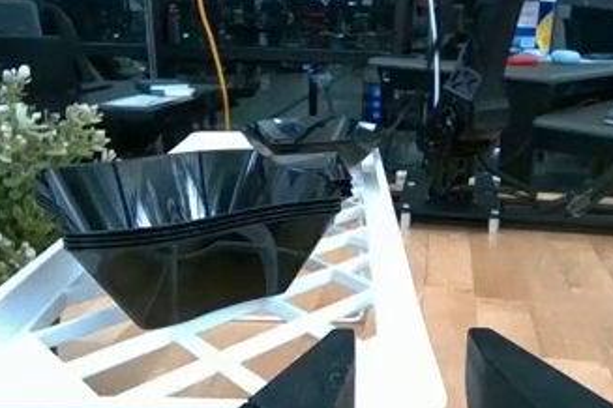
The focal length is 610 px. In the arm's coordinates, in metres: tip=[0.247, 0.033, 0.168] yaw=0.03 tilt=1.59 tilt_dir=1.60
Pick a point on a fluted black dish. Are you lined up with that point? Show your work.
Fluted black dish: at (203, 225)
Going straight down, the gripper lands: below the picture
Offset right in the picture ≈ -0.054 m
Offset up in the picture ≈ 0.071 m
Picture right, in the arm's axes = (cos(yaw), sin(yaw)) = (cos(0.03), sin(0.03)) = (1.000, 0.030)
Picture up, in the arm's axes = (-sin(yaw), cos(yaw)) = (-0.030, 1.000)
Move = offset right * picture right + offset up * picture up = -0.054 * (1.000, 0.030) + 0.071 * (-0.030, 1.000) = (-0.056, 0.069) m
Target = tip + move = (0.247, 0.033) + (-0.056, 0.069) = (0.191, 0.102) m
Length of the move = sqrt((-0.056)^2 + 0.069^2) = 0.089 m
Lined up (within 0.02 m)? 0.089 >= 0.02, so no
